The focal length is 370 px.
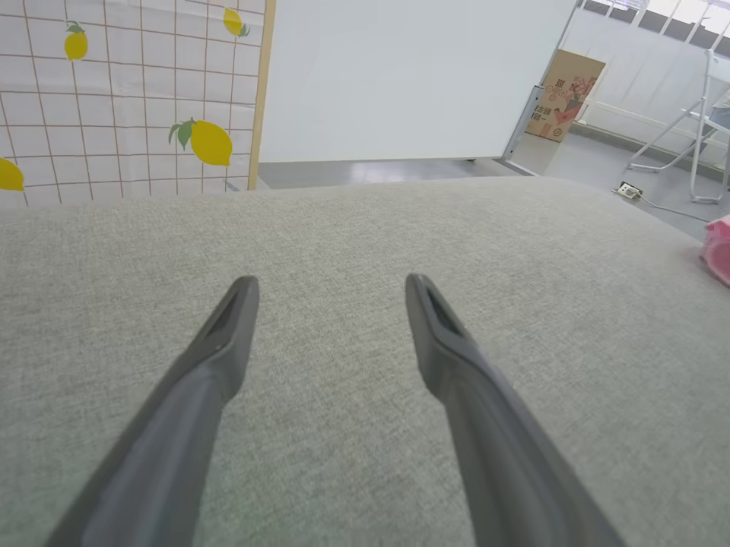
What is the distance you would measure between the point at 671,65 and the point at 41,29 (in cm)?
352.1

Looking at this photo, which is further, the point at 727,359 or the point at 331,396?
the point at 727,359

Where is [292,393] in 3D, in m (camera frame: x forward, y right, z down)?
(0.124, -0.025, 0.040)

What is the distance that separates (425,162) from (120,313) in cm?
131.2

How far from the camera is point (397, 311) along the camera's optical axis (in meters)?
0.175

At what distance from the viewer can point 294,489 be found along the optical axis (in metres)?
0.100

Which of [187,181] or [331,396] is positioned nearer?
[331,396]

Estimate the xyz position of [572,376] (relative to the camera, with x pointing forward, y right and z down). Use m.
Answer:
(0.174, 0.090, 0.045)

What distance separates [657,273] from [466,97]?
1.127 metres

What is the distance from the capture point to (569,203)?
40.2 cm

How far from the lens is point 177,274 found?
154mm

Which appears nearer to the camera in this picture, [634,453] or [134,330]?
[134,330]

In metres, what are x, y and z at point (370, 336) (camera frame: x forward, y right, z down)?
(0.156, 0.002, 0.026)

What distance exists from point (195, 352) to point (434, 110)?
1.273m

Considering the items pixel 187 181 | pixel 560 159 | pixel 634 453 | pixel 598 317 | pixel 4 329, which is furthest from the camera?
pixel 560 159

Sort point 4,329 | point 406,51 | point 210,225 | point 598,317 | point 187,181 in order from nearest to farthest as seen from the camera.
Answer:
point 4,329
point 210,225
point 598,317
point 187,181
point 406,51

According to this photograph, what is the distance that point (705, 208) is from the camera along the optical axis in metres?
1.971

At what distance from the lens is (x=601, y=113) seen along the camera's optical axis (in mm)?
2811

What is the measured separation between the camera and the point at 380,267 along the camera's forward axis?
7.99 inches

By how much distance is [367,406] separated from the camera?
129mm

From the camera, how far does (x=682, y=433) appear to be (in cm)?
16.4

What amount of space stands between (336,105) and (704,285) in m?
0.881

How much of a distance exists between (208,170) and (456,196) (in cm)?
54.6
